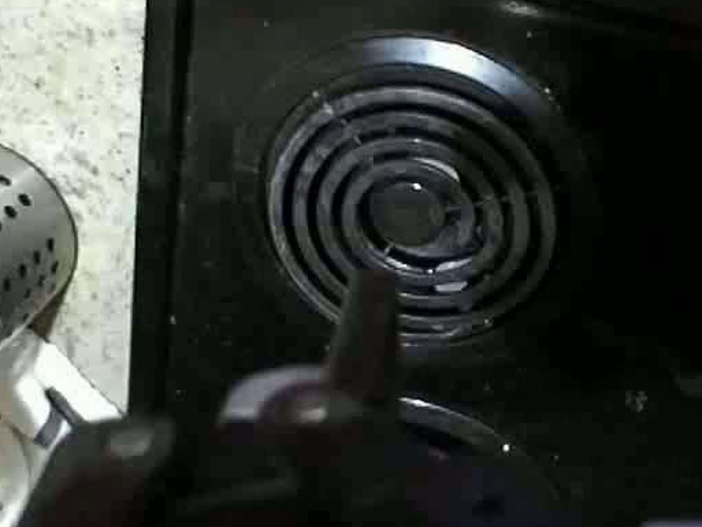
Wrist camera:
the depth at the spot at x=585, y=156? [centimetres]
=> The camera is 47.7 centimetres from the spot at x=585, y=156.
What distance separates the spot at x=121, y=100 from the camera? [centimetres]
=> It's about 56.9 centimetres away.
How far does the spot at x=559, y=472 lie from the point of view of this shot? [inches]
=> Somewhere near 23.0 inches.
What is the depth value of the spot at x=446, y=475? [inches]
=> Close to 3.8 inches.
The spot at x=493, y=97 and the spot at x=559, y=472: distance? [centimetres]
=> Approximately 23.8 centimetres.
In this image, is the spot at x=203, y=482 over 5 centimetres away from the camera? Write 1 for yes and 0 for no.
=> 1
